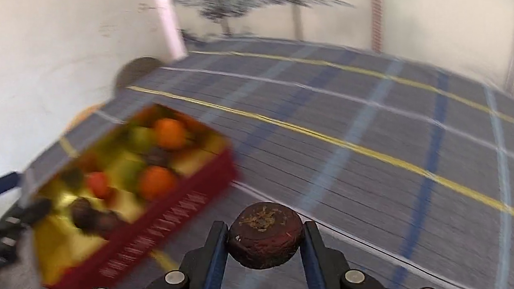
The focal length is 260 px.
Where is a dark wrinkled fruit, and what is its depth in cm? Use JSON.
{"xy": [83, 215], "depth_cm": 24.3}
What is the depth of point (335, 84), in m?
0.40
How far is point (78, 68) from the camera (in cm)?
125.3
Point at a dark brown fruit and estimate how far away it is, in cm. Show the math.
Location: (266, 234)
Opposite edges: (229, 230), (300, 242)
Size in pixels = sqrt((300 - 229)^2 + (242 - 230)^2) = 72 px
True size: about 3.1 cm
Depth = focal length * true size / size in pixels = 260 * 3.1 / 72 = 11.2 cm
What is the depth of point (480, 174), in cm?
22.0
